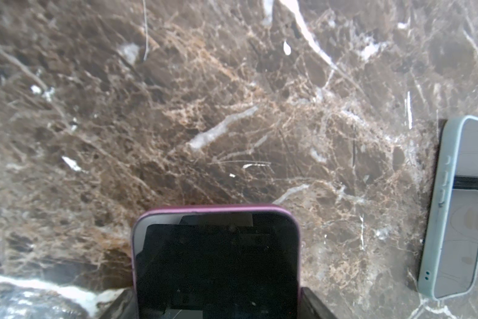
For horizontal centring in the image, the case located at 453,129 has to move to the left.
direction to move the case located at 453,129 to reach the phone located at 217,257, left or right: left
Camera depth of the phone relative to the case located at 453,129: closer.
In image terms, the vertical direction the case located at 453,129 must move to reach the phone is down.
